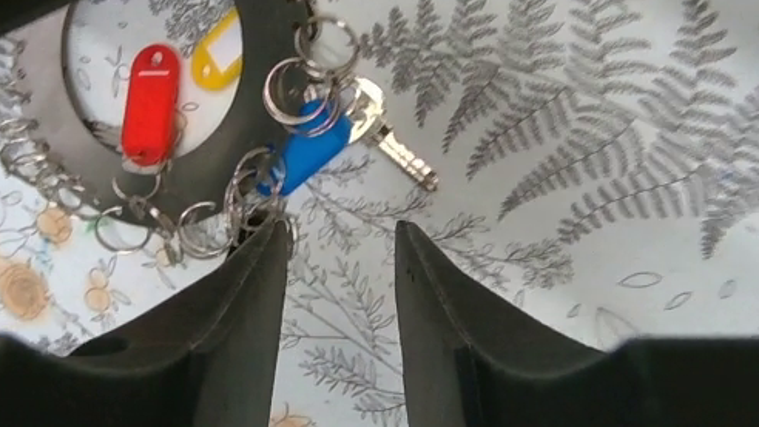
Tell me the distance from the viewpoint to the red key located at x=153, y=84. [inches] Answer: The depth is 9.6in.
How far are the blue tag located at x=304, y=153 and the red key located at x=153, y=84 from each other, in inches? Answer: I get 2.7in.
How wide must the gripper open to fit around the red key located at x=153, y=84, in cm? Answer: I'd put it at 2.0cm.
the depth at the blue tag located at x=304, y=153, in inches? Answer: Roughly 9.1in from the viewpoint.
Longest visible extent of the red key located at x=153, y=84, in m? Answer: Probably 0.050m.
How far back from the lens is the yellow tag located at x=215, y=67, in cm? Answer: Depth: 23.9cm.
